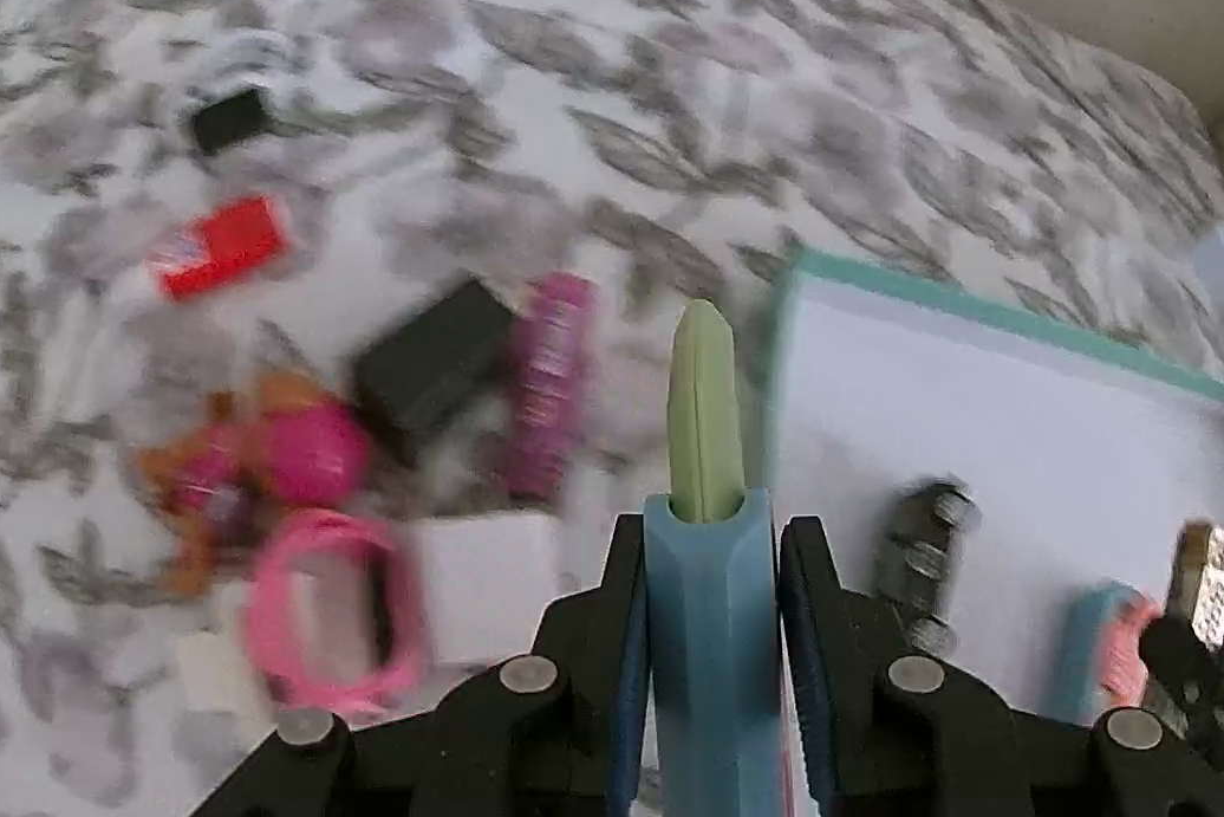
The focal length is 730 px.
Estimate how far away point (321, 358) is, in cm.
22.6
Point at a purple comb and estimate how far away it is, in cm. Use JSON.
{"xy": [548, 386], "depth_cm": 23.6}
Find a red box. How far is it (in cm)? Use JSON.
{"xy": [223, 246], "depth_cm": 21.2}
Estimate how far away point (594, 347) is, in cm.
25.7
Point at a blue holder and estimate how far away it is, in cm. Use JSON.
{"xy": [720, 675], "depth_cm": 9.3}
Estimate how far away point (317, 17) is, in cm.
27.7
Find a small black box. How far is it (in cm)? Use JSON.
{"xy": [232, 118], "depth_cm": 23.2}
